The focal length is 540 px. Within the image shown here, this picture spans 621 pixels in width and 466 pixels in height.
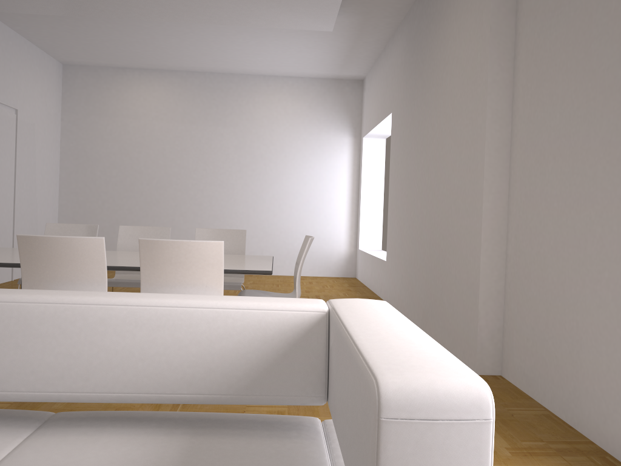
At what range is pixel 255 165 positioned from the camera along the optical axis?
942 cm

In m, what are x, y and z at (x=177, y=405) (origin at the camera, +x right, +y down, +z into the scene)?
(-0.74, 1.03, 3.00)

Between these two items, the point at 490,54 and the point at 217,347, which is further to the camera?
the point at 490,54

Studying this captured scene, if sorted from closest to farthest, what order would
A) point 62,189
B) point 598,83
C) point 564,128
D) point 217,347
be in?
point 217,347 < point 598,83 < point 564,128 < point 62,189

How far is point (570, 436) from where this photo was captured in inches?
109

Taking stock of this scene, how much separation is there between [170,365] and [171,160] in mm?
8345

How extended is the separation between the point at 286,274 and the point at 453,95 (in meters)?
5.60

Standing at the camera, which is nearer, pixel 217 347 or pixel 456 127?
pixel 217 347

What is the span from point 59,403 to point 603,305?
115 inches

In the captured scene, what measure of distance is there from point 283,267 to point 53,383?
8.15m

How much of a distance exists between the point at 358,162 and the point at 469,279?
573 cm

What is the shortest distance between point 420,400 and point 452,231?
378cm

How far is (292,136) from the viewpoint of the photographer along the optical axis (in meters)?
9.46

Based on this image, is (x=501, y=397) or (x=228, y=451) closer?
(x=228, y=451)

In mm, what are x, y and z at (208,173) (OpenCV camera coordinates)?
(-1781, -845, 9373)

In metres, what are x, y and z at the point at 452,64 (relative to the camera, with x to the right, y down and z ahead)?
(1.21, -1.34, 4.59)

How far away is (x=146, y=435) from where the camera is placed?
1.35 metres

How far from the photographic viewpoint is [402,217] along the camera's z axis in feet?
20.4

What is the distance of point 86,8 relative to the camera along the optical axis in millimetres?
6076

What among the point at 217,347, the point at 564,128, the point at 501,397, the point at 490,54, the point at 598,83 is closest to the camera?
the point at 217,347

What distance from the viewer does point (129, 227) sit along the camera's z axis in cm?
502

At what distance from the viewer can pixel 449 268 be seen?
14.7 feet

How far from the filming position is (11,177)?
752cm
